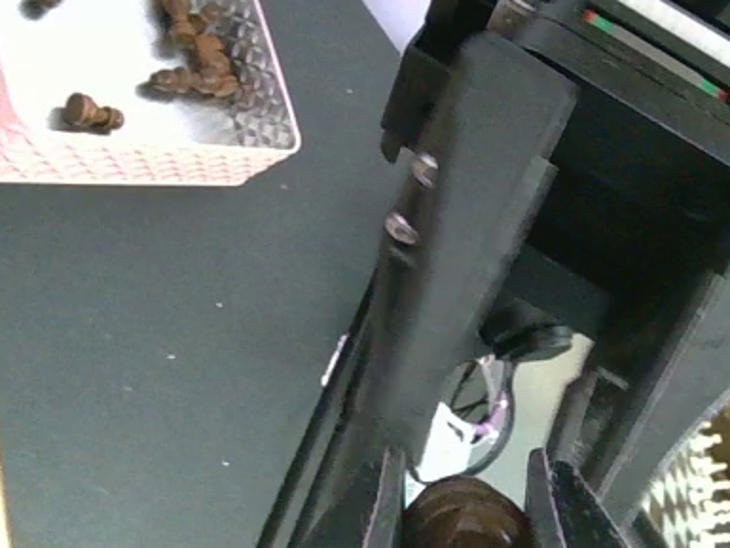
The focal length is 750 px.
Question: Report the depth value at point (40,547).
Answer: roughly 314 mm

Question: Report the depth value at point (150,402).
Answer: roughly 372 mm

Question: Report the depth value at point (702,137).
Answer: roughly 121 mm

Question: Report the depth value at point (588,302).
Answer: roughly 164 mm

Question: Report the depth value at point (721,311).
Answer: roughly 114 mm

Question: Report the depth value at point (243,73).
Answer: roughly 467 mm

